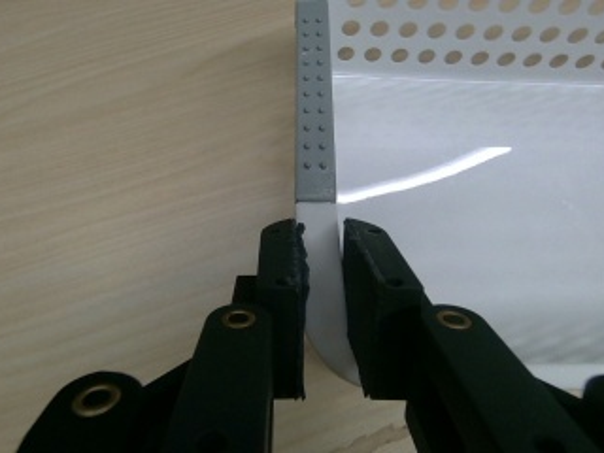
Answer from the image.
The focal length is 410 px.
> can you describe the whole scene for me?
a shiny white plastic container with rows of round holes sits on a pale wood-grain surface. a grey strip covered in small bumps runs along its left edge. two black gripper fingers reach in from the bottom, one on each side of that edge.
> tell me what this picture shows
a black gripper has its two fingers on either side of the edge of a white plastic container on a light wood-look surface.
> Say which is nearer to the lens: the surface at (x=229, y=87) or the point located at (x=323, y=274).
I'd say the point located at (x=323, y=274).
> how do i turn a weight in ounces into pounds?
divide the number of ounces by 16 to get pounds.
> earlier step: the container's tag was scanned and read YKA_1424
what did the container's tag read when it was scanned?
YKA_1424
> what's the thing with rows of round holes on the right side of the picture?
a white plastic basket or tray
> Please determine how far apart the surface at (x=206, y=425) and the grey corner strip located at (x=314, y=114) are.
I'd say 10.8 centimetres.
